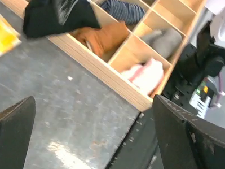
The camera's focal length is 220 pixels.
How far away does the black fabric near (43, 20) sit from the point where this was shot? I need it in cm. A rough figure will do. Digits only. 29
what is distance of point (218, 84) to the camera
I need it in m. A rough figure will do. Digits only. 0.59
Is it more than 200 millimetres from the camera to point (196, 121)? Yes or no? No
